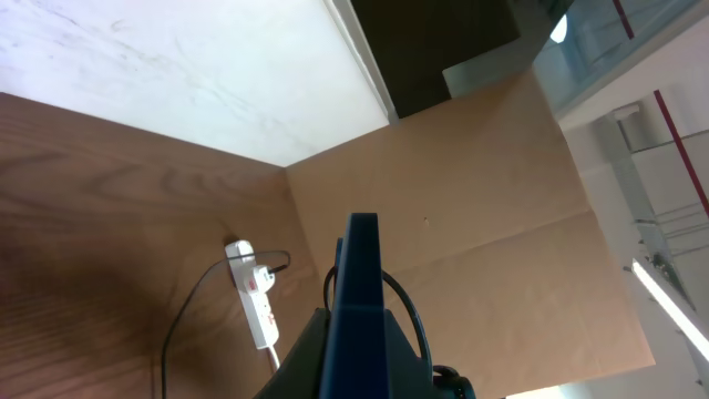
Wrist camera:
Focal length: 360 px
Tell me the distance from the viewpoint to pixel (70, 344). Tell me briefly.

Somewhere near 37.2 centimetres.

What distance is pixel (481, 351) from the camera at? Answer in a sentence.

Pixel (481, 351) sits about 94.7 centimetres away.

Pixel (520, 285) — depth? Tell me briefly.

Approximately 93.2 centimetres.

